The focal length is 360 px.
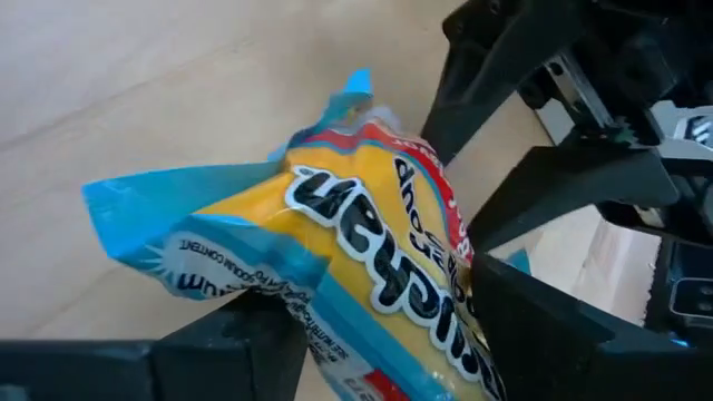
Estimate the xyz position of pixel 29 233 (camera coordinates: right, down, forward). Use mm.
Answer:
(-92, 8, 99)

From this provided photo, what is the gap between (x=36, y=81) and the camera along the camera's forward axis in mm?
106

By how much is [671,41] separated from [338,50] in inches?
5.16

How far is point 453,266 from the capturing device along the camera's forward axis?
9.9 centimetres

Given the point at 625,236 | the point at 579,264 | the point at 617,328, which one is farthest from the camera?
the point at 625,236

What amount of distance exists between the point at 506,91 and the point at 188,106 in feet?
0.382

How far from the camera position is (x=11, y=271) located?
96 millimetres

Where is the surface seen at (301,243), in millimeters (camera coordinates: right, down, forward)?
(-12, 8, 72)

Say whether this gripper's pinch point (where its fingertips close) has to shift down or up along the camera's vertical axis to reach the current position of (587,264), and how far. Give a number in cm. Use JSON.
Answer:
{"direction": "down", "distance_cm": 2.7}

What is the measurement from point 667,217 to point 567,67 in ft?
0.286

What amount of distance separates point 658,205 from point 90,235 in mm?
210

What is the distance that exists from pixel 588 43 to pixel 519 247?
13.0 cm

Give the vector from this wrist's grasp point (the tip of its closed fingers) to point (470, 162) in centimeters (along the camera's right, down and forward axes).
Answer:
(5.7, -4.5, 10.7)

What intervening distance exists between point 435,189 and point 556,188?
0.238 feet

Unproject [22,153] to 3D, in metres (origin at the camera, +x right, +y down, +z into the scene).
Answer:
(-0.096, -0.015, 0.102)

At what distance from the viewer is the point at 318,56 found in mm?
167

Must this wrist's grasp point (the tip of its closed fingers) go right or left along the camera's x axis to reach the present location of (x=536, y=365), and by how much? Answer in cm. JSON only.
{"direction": "right", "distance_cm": 2.6}

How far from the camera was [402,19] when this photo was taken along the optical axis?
8.07 inches

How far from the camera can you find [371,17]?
7.53 inches

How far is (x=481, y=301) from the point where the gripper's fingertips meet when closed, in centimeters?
2.7

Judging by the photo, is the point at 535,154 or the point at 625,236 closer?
the point at 535,154

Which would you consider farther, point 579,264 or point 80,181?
point 579,264

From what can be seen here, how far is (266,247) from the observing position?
0.069 m

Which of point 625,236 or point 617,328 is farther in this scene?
point 625,236

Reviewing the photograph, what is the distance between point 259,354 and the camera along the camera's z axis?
62mm

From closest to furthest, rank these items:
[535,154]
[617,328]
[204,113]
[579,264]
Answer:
[617,328]
[204,113]
[535,154]
[579,264]

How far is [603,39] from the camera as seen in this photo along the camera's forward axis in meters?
0.133
